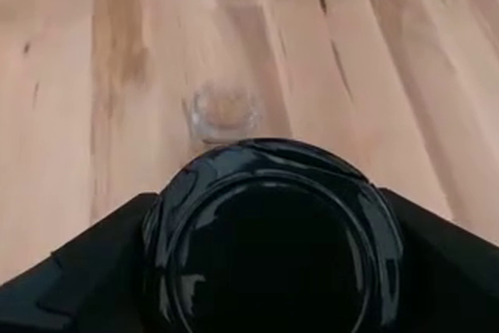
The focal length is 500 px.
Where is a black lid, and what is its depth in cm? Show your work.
Position in the image: (275, 256)
Edges: (140, 271), (405, 271)
Size in pixels = 405 - 140 = 265 px
Actual size ~ 4.2 cm
Depth = focal length * actual size / size in pixels = 500 * 4.2 / 265 = 7.9 cm
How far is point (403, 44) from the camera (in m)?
0.384
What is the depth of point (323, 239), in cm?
7.8
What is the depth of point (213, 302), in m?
0.077
